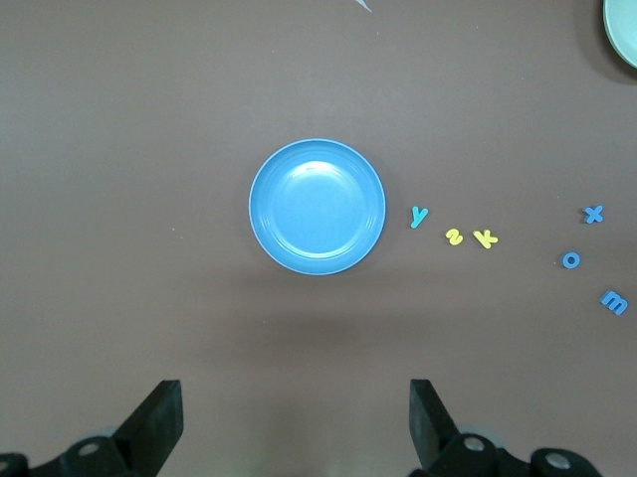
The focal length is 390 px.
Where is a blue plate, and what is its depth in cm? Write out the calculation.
Position in the image: (317, 196)
Edge pixels: (268, 159), (365, 255)
Apparent span = sqrt((365 - 268)**2 + (255 - 159)**2) = 136 px
Actual span ~ 19.7 cm
Depth = focal length * actual span / apparent span = 390 * 19.7 / 136 = 56.5 cm
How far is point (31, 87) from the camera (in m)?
0.568
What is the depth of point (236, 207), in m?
0.585
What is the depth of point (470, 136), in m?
0.557
